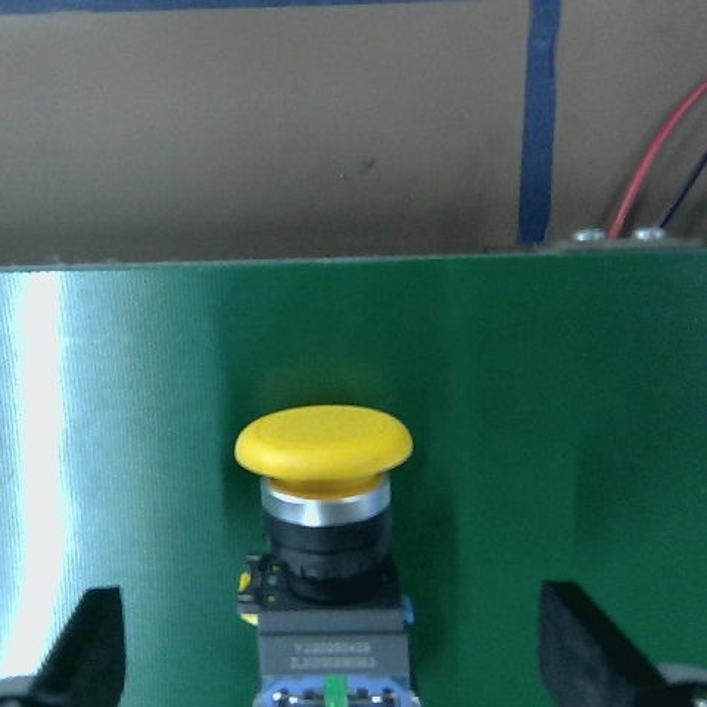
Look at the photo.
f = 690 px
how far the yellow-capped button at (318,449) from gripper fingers 37 mm
